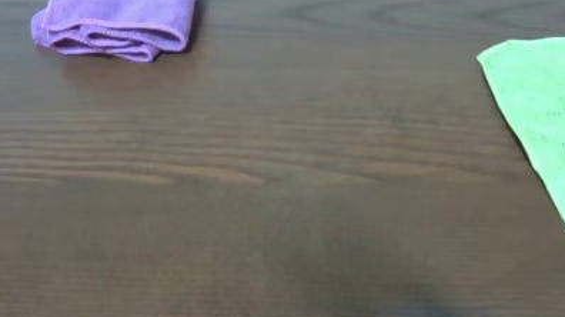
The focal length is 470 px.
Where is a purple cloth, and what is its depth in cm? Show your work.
Position in the image: (117, 14)
Edge pixels: (45, 7), (192, 17)
Apparent size = sqrt((192 - 45)**2 + (17 - 7)**2) = 147 px
True size ~ 12.7 cm
Depth = focal length * true size / apparent size = 470 * 12.7 / 147 = 40.6 cm
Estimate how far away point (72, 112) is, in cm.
36.1
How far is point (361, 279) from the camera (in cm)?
26.1
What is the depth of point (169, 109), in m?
0.366
